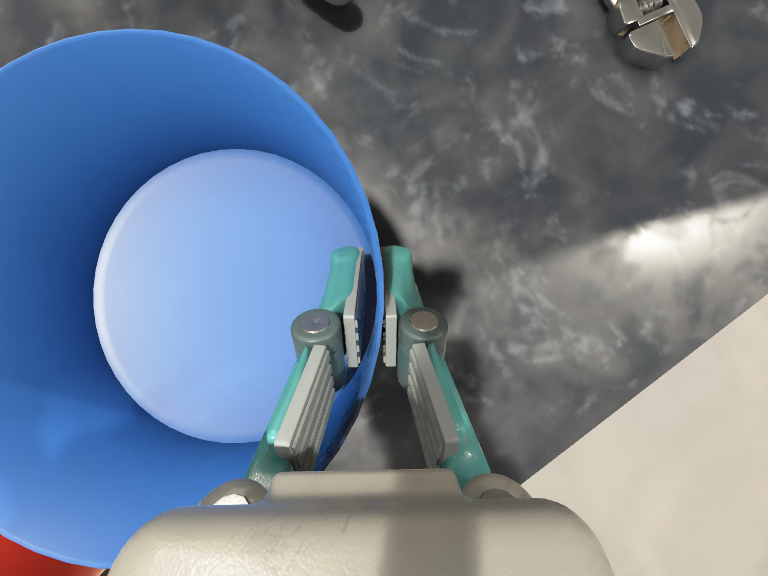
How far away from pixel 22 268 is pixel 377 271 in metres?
0.166

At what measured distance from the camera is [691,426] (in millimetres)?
1109

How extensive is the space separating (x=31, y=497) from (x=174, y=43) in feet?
0.534

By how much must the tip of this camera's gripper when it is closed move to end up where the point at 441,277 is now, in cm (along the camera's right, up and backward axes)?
(4.5, 0.8, -10.1)

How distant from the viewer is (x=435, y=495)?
5.5 cm

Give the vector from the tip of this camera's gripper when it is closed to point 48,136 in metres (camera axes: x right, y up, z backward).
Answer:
(-0.128, 0.061, 0.001)

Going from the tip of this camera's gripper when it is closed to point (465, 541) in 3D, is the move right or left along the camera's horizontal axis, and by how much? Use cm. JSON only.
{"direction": "right", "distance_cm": 1.6}

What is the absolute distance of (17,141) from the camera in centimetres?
13.0

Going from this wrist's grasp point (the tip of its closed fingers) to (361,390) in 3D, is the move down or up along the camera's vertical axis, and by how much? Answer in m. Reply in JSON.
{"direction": "down", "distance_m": 0.029}

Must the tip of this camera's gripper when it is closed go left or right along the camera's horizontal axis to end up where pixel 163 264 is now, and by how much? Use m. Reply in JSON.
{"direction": "left", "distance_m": 0.113}

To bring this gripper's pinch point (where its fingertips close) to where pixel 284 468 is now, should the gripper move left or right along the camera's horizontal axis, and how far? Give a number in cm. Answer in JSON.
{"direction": "left", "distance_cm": 1.7}

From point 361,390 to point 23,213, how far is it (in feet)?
0.544

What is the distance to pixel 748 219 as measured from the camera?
24.7 centimetres

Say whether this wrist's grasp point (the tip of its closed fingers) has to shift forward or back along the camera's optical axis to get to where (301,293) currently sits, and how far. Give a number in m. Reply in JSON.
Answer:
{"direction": "forward", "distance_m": 0.040}

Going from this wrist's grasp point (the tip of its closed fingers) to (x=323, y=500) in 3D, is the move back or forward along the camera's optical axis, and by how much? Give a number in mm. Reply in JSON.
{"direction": "back", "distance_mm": 82}

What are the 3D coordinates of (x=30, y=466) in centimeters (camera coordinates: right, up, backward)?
(-13.3, -6.7, -12.8)

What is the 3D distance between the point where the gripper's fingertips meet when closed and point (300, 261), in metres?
0.058

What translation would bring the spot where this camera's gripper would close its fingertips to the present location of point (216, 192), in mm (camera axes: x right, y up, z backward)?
(-84, 52, -44)

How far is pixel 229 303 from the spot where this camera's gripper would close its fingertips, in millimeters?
88

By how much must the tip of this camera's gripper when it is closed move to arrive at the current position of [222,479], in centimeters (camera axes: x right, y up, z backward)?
(-6.3, -8.0, -0.8)
